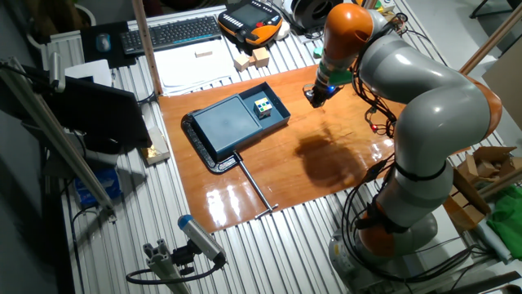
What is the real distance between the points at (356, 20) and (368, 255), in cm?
61.2
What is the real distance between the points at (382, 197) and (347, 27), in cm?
44.1
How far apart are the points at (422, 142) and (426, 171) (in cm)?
9.0
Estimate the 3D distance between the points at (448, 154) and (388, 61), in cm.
24.4
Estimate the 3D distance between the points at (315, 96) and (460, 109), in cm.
63.9
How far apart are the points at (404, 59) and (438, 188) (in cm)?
29.4
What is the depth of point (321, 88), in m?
1.211
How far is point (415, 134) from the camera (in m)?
0.715
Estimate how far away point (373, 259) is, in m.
0.992
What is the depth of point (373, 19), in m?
0.990
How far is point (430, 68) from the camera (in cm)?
80.6
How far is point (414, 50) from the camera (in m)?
0.841
